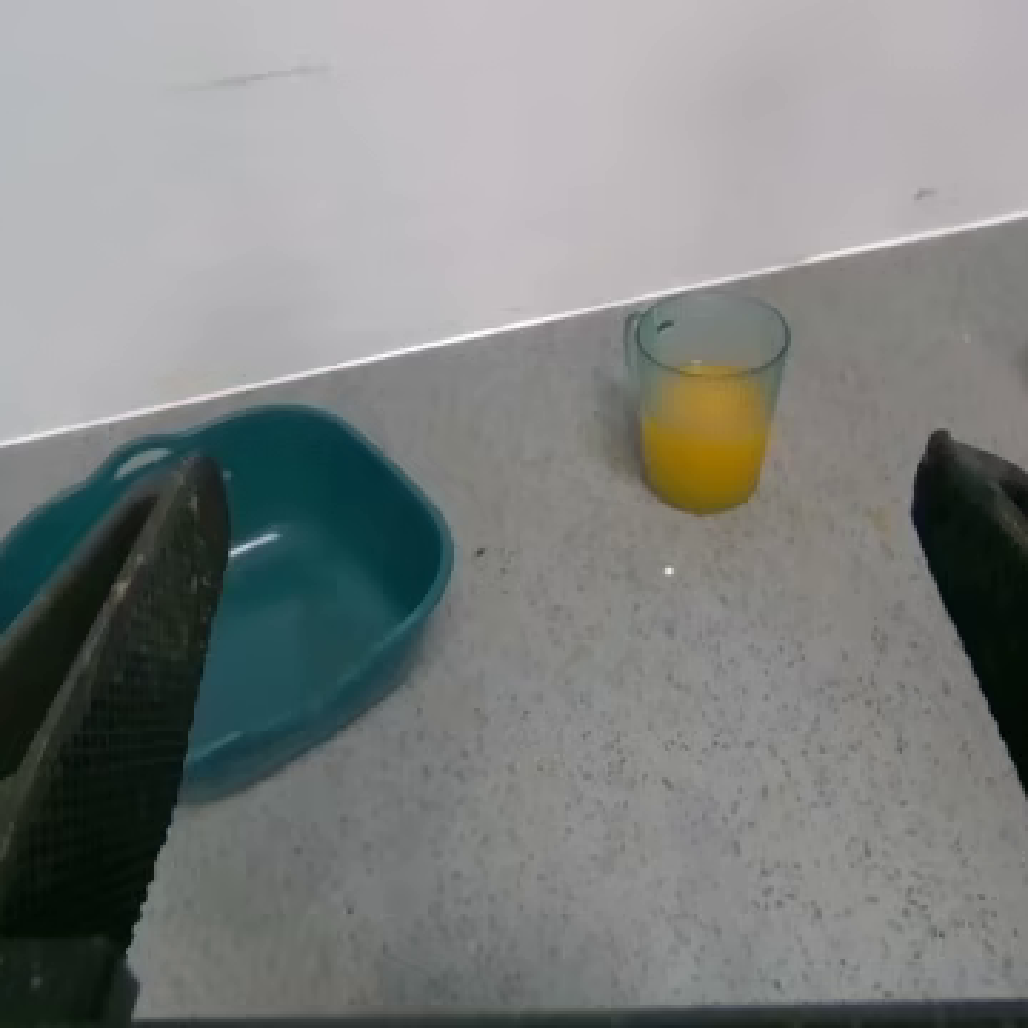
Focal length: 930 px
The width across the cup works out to 3.0 inches.
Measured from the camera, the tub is 21.5 inches away.
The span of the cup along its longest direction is 5.1 inches.
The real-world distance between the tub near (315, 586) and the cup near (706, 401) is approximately 9.8 inches.
